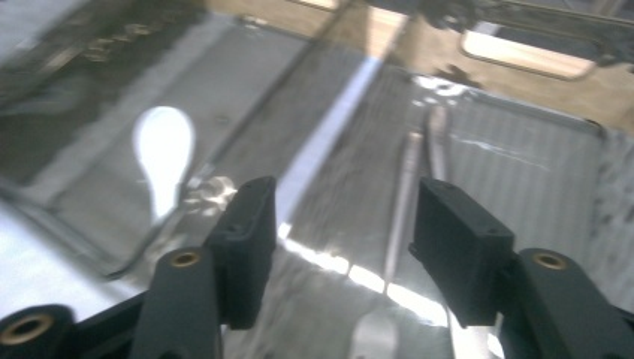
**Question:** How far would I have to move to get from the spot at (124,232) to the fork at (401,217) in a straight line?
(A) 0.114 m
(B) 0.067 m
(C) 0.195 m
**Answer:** C

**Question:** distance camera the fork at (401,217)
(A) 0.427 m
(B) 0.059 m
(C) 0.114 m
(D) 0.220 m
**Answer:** D

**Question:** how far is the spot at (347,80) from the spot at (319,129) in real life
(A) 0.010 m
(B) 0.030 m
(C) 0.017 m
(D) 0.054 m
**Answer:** D

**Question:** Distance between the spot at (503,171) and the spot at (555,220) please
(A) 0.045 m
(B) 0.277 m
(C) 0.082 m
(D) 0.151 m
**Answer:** A

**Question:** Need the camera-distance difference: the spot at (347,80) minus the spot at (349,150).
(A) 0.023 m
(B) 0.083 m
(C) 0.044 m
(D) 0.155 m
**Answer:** B

